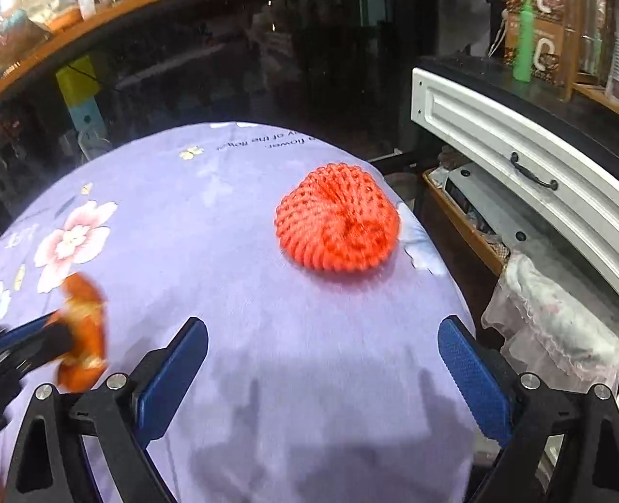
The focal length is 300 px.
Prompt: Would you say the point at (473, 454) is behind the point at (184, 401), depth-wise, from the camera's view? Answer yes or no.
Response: No.

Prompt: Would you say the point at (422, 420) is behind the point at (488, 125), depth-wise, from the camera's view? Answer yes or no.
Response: No.

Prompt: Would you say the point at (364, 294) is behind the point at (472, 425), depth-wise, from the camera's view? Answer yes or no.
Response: Yes.

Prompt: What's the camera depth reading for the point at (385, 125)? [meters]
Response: 1.377 meters.

